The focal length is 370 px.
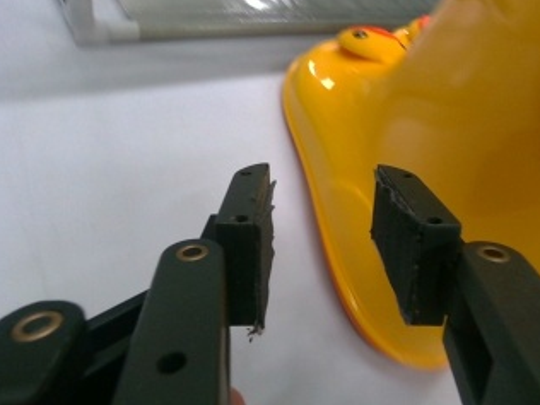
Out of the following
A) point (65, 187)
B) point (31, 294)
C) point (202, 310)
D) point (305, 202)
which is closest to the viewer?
point (202, 310)

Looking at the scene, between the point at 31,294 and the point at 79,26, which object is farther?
the point at 79,26

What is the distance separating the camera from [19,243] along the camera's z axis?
148 millimetres

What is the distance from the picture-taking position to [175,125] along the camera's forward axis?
20.3cm

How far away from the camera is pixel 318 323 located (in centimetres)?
15.8

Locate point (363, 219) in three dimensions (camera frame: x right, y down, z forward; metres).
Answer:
(0.042, 0.008, 0.163)

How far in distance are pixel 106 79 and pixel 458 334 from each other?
20.9cm

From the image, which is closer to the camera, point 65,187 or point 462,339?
point 462,339

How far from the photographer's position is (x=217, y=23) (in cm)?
26.0

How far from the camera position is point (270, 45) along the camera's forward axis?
27.2 cm

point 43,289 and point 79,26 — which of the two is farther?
point 79,26

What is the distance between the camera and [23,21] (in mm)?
218

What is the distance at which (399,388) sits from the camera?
15.0cm

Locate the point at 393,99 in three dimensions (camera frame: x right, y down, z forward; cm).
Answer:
(5.7, -4.7, 16.6)

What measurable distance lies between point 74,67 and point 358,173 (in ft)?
0.532

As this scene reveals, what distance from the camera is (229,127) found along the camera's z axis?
0.213 meters

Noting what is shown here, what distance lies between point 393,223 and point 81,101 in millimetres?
172

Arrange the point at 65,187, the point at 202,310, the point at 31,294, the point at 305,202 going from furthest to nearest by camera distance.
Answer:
1. the point at 305,202
2. the point at 65,187
3. the point at 31,294
4. the point at 202,310

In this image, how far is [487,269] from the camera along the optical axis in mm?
68

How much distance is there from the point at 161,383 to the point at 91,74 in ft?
0.662

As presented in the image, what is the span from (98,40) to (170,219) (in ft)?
0.417

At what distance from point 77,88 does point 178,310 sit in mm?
180

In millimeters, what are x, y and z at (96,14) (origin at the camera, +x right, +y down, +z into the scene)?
(-103, -112, 228)
